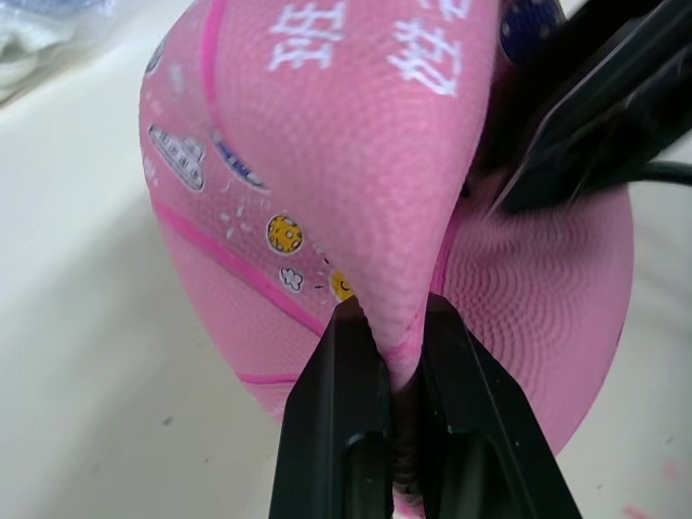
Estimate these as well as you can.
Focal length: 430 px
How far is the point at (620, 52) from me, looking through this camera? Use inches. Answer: I'd estimate 3 in.
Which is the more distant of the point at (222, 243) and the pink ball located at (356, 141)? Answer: Farther: the point at (222, 243)
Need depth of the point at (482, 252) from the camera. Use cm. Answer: Maybe 11 cm.
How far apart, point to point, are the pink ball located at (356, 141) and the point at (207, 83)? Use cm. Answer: Straight line: 4 cm.
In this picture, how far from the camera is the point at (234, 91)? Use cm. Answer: It's 7 cm away.
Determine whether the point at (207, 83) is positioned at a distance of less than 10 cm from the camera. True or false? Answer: True
